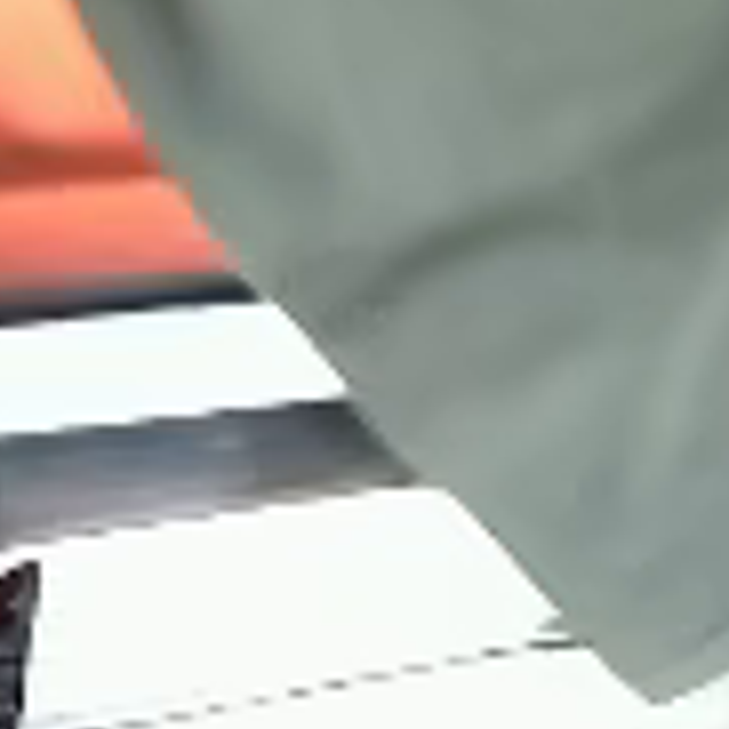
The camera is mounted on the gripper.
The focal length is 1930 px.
**Question:** what is distance of pixel (x=140, y=4) to the camera
(in inches)
**Answer:** 9.1 in

**Question:** What depth would a depth sensor at the camera report for pixel (x=676, y=92), in inches?
**Answer:** 10.9 in

**Question:** Determine whether pixel (x=404, y=228) is positioned at a distance of less than 16 in from the camera. (Y/N)
**Answer:** Y

**Question:** Does pixel (x=492, y=140) lie farther from the camera than pixel (x=396, y=612)? (Y/N)
**Answer:** N

